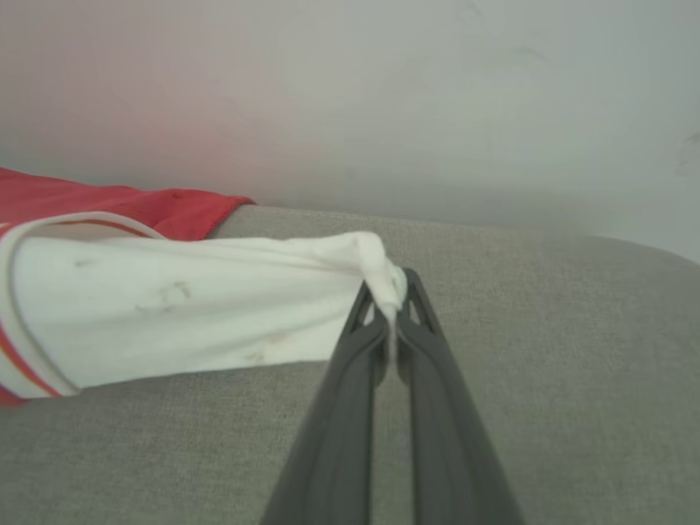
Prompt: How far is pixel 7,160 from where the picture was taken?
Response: 41.0 cm

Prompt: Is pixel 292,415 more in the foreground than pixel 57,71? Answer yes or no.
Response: Yes

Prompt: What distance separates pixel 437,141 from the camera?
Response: 34.2 cm

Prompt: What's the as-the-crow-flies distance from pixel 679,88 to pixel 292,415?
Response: 40.0 cm

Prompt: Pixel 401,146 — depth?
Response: 35.2 cm

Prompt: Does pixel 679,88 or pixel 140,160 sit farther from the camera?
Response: Pixel 140,160

